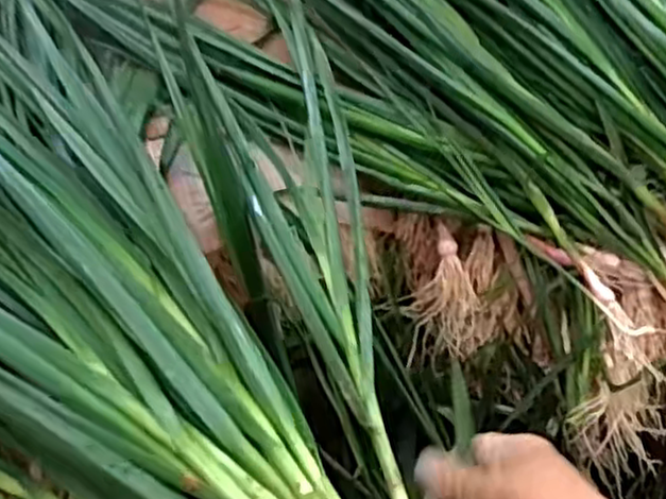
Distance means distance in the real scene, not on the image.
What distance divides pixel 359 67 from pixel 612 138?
190 millimetres

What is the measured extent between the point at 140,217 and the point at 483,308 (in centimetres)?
25.5

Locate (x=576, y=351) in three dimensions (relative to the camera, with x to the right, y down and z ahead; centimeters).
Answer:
(17.6, 7.4, 54.8)

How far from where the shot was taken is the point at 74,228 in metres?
0.468

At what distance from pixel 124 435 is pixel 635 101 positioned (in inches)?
15.49

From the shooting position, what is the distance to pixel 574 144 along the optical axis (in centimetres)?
54.3

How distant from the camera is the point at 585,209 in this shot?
1.765 ft

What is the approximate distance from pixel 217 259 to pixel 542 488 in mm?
249

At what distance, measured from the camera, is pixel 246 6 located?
2.052 ft

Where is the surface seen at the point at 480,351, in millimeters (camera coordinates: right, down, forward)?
(110, 76, 569)

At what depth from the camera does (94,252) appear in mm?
454

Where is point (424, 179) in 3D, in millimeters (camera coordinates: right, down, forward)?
(66, -49, 559)

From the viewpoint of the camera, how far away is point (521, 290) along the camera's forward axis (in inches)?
22.50

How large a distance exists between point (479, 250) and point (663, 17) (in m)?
0.207

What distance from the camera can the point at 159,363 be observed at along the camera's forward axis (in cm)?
39.3

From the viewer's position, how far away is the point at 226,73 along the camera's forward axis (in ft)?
1.873

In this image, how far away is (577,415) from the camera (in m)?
0.533

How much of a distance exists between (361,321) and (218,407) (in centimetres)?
8.3
